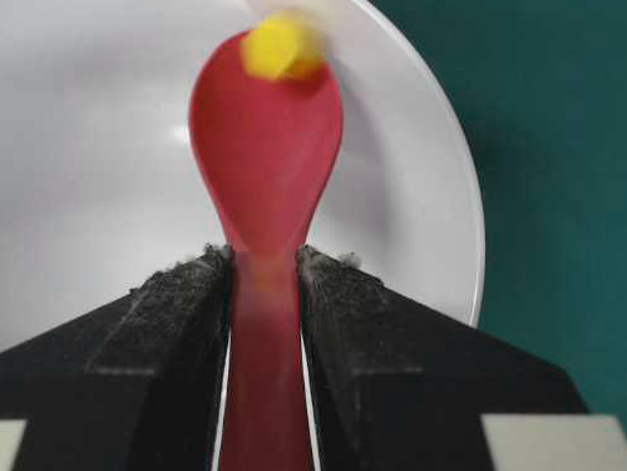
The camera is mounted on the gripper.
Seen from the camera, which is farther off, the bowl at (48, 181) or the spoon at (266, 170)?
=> The more distant is the bowl.
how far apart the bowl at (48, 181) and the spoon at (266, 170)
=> About 92 mm.
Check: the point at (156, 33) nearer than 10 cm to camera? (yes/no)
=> no
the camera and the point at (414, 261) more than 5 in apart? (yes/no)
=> yes
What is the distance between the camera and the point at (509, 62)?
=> About 272 mm from the camera.
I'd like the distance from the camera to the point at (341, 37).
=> Roughly 207 mm from the viewpoint.
